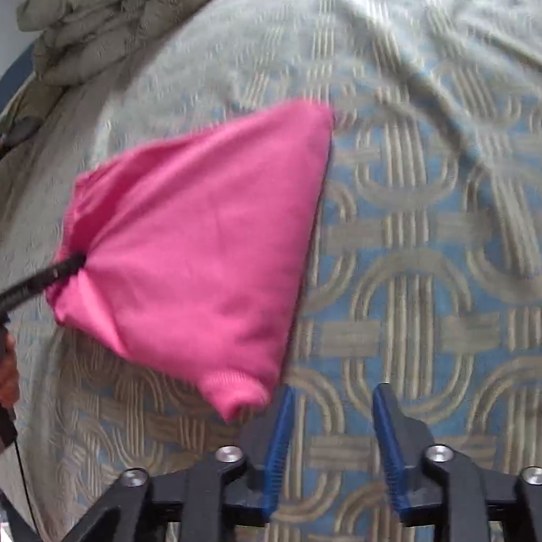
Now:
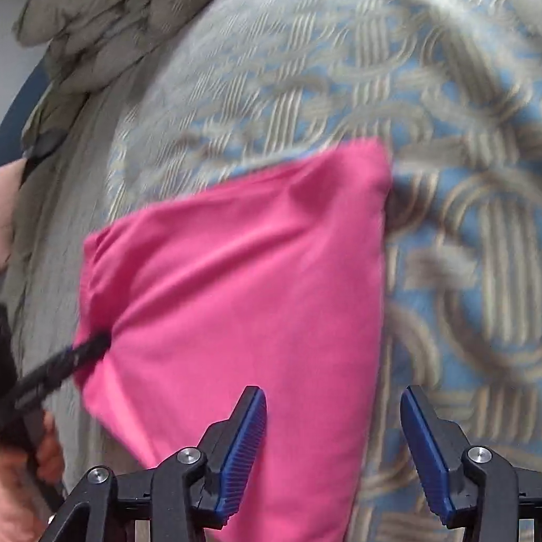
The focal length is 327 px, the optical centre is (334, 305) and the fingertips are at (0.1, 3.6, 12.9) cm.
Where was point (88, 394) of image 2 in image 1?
[61, 303]
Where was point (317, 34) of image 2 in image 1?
[285, 39]
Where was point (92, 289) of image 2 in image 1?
[80, 212]
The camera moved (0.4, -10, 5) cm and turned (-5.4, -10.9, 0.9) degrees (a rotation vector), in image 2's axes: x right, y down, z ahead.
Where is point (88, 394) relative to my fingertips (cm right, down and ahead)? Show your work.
Match in image 1: (61, 303)
Lens distortion: too large to triangulate
Estimated depth ~ 21.0 cm
Right of the camera ~ -20.8 cm
Down from the camera ~ 7.5 cm
From the fingertips = (right, down, depth) - fingertips = (-20.8, 7.5, 21.0) - (0.1, 3.6, 12.9) = (-20.9, 3.9, 8.1) cm
Between the fingers? no
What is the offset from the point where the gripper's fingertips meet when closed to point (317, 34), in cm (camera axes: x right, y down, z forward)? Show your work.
Match in image 1: (285, 39)
Lens distortion: too large to triangulate
Estimated depth ~ 20.0 cm
Right of the camera ~ -1.5 cm
Down from the camera ~ -22.3 cm
From the fingertips = (right, down, depth) - fingertips = (-1.5, -22.3, 20.0) - (0.1, 3.6, 12.9) = (-1.6, -25.9, 7.1) cm
Between the fingers? no
